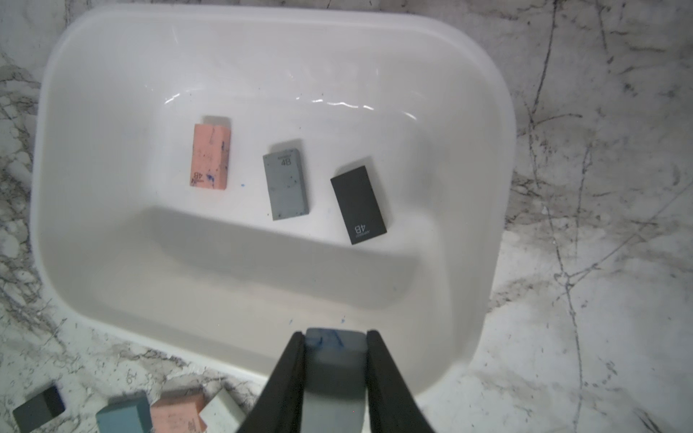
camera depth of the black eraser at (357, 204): 6 inches
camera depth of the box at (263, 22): 5 inches
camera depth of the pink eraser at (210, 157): 7 inches
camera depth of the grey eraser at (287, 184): 7 inches
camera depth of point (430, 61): 4 inches
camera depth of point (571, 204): 6 inches
